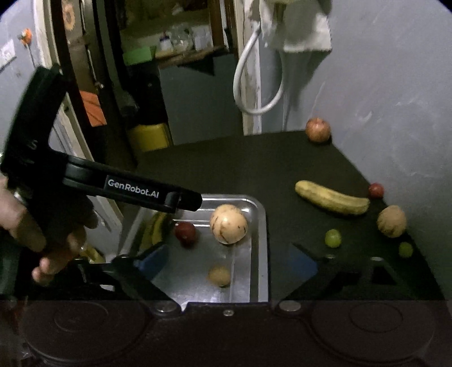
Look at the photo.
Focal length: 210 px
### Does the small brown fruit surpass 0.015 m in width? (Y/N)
Y.

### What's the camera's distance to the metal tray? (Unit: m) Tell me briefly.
The z-distance from the camera to the metal tray is 0.295 m.

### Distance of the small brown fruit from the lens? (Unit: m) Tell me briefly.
From the viewpoint of this photo, the small brown fruit is 0.234 m away.

